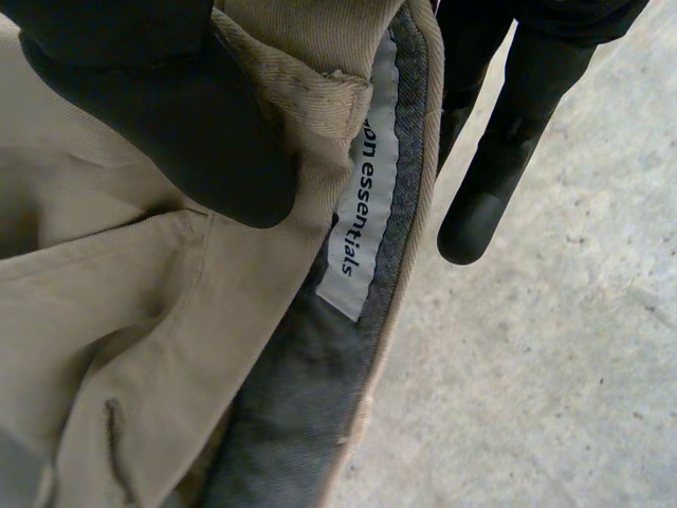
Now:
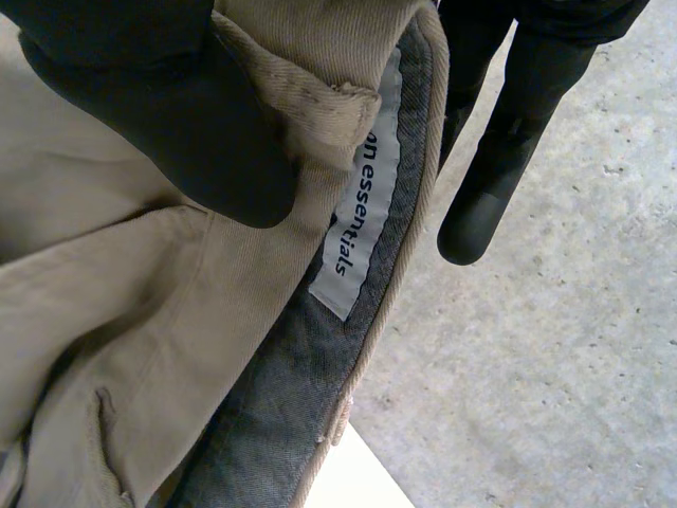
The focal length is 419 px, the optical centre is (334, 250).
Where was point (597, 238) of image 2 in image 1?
[560, 306]
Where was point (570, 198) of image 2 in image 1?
[535, 266]
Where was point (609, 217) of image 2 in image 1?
[572, 286]
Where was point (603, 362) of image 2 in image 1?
[569, 434]
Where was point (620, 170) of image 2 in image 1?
[581, 241]
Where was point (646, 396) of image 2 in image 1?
[613, 471]
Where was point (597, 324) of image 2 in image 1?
[562, 394]
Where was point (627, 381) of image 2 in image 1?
[593, 454]
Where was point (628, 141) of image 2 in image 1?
[588, 214]
